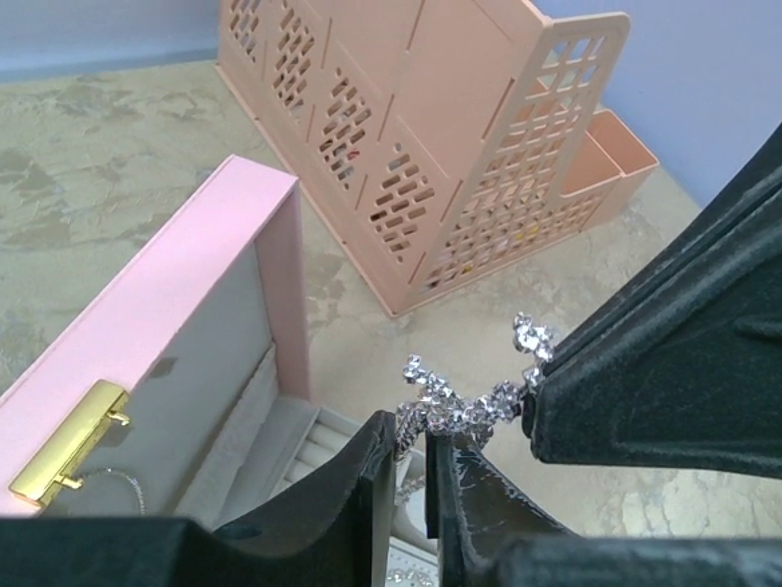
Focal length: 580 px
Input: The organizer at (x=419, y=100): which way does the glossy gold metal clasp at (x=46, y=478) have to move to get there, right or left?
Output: Right
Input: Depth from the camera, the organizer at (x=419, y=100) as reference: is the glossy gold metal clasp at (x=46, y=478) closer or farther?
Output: Closer
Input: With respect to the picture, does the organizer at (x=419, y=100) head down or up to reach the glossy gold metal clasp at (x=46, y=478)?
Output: Down
